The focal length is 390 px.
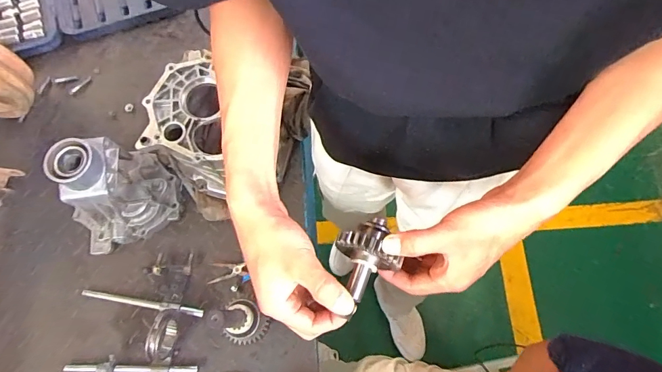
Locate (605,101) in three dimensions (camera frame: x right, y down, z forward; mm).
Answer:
(219, -68, 313)

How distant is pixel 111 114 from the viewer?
2.599 feet

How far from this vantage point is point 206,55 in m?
0.621

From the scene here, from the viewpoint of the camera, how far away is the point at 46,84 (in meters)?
0.805

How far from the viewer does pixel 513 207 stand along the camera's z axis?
0.319m

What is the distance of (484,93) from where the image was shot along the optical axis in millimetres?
355

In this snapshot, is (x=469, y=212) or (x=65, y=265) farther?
(x=65, y=265)

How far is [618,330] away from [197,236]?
1429mm

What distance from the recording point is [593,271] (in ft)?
4.606

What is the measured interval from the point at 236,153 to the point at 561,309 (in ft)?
4.730

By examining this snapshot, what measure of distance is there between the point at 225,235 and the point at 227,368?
0.225 m

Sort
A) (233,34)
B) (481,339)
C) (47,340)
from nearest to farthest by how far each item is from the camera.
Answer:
(233,34)
(47,340)
(481,339)

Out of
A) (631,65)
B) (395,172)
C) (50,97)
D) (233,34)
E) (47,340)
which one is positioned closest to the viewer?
(631,65)

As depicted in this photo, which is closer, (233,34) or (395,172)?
(233,34)

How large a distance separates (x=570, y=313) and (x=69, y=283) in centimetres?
149.8

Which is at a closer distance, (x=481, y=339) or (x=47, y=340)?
(x=47, y=340)

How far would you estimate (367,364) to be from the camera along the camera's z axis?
0.663 meters

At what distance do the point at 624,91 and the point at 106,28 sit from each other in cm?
93.8

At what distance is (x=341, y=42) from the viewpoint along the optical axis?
0.310m

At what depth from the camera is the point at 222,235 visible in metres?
0.720

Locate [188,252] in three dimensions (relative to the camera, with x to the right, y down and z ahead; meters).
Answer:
(-0.254, 0.119, 0.696)

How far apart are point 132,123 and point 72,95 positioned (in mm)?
132

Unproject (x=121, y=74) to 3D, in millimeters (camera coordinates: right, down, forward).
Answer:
(-444, -236, 829)
